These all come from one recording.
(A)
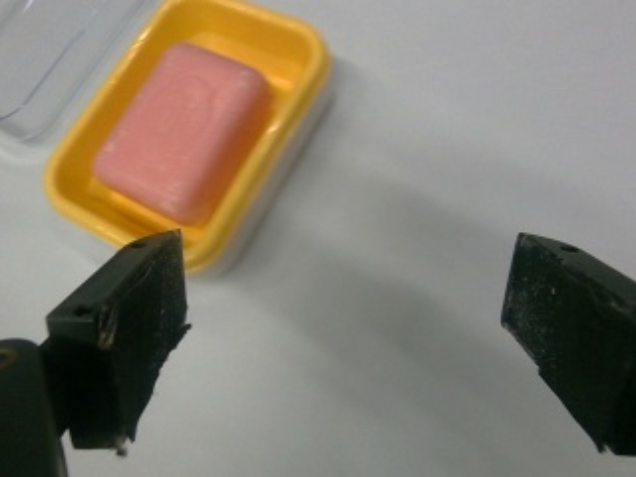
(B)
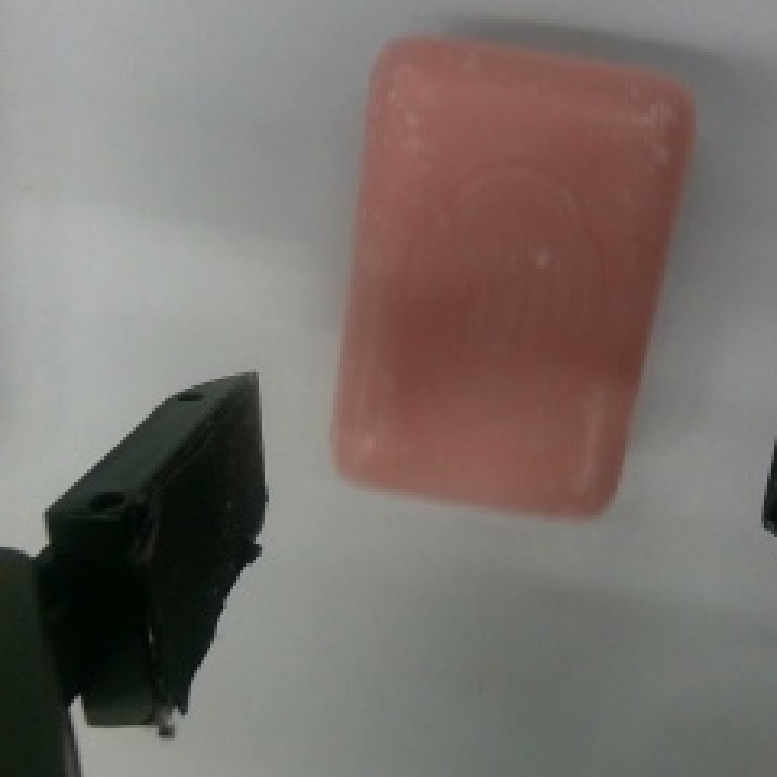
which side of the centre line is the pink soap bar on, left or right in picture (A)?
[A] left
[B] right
A
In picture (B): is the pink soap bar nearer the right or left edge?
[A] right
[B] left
A
